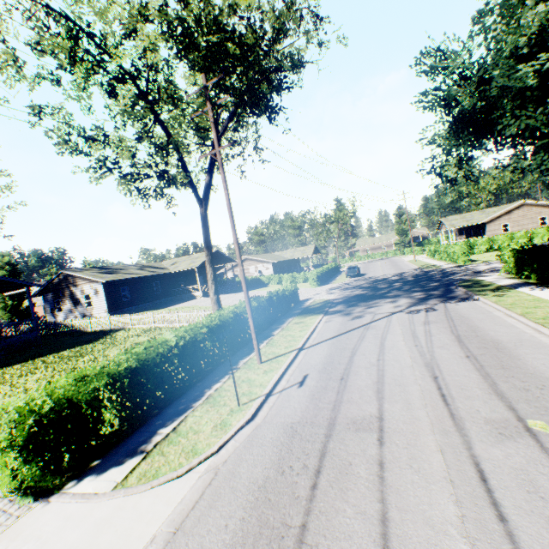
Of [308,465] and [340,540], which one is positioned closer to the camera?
[340,540]

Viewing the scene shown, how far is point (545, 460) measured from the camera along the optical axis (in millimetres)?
4578

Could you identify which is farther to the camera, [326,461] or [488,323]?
[488,323]

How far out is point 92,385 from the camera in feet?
23.7

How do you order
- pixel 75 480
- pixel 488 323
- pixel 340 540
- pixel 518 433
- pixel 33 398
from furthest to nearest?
pixel 488 323
pixel 33 398
pixel 75 480
pixel 518 433
pixel 340 540

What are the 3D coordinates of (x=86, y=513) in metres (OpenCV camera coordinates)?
(-3.60, 4.56, 5.24)

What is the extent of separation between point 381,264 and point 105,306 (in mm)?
47012

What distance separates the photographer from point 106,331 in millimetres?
23031

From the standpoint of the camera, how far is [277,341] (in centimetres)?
1416

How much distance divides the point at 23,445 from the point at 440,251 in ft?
152

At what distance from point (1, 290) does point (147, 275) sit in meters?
15.1

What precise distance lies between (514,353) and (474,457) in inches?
206

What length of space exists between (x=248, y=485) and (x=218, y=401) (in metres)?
3.73

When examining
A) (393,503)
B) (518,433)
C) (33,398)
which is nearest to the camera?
(393,503)

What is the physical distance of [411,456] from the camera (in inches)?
204

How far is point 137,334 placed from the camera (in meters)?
20.6

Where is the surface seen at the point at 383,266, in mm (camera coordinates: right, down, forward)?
(19667, -1477, 49750)

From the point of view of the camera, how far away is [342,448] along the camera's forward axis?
5.75m

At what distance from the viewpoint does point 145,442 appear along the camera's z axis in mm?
7219

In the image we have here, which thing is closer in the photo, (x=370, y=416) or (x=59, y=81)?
(x=370, y=416)

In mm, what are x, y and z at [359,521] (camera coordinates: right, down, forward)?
(1284, 3722, 4129)

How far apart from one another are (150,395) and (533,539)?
29.5ft

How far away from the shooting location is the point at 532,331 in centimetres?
980
